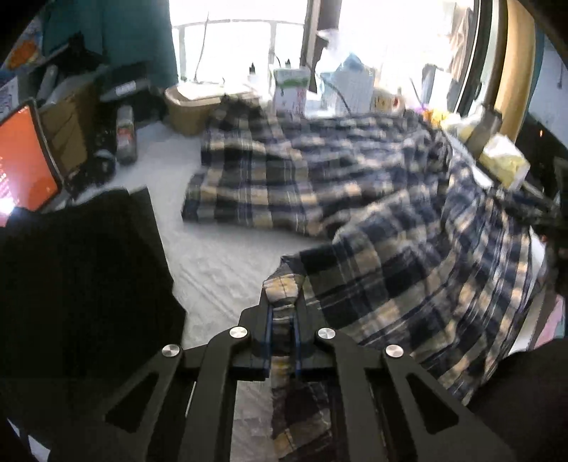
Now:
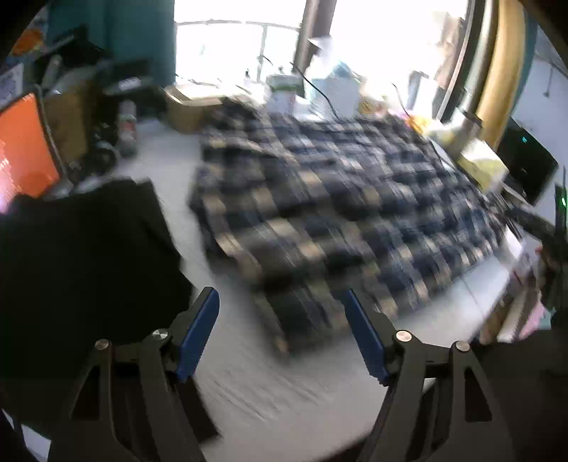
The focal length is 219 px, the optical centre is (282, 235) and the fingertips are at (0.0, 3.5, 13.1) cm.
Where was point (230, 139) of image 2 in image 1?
[230, 139]
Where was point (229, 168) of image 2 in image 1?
[229, 172]
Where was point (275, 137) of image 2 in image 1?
[283, 136]
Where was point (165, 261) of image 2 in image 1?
[157, 280]
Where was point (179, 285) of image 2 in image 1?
[170, 310]
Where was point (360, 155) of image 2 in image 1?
[376, 152]
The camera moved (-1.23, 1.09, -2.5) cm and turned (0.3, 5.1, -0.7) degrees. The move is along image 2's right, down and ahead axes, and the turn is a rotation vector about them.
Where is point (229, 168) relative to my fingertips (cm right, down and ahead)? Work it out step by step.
In image 1: (229, 172)
Lens distortion: small
Corrected for the turn = (229, 172) rotated by (-0.3, -5.1, 0.7) degrees = (209, 171)
Disparity in x = 209 - 229 = -20 px
Pixels from centre = 209 - 282 = -73 px
Depth = (focal length · move right - pixels from centre · move ahead) / disparity = (219 · (-1.23) - (-73) · (-2.5)) / (-20) = (-269.37 - 182.5) / (-20) = -451.87 / (-20) = 22.6 cm
Right of the camera ≈ -5.8 cm
Down from the camera ≈ -7.2 cm
Offset = (right, down, depth) - fingertips = (-5.8, -7.2, 22.6) - (0.0, 3.5, 13.1) = (-5.8, -10.7, 9.5) cm
Is that point where the fingertips would close? no
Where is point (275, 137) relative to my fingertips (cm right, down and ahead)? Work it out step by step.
In image 1: (283, 136)
Lens distortion: small
Corrected for the turn = (283, 136) rotated by (-0.3, -5.1, 0.7) degrees = (265, 137)
Disparity in x = 265 - 275 = -10 px
Pixels from centre = 265 - 282 = -17 px
Depth = (focal length · move right - pixels from centre · move ahead) / disparity = (219 · (-1.23) - (-17) · (-2.5)) / (-10) = (-269.37 - 42.5) / (-10) = -311.87 / (-10) = 31.2 cm
Right of the camera ≈ -1.0 cm
Down from the camera ≈ -14.9 cm
Offset = (right, down, depth) - fingertips = (-1.0, -14.9, 31.2) - (0.0, 3.5, 13.1) = (-1.0, -18.4, 18.1) cm
Is that point where the fingertips would close? no
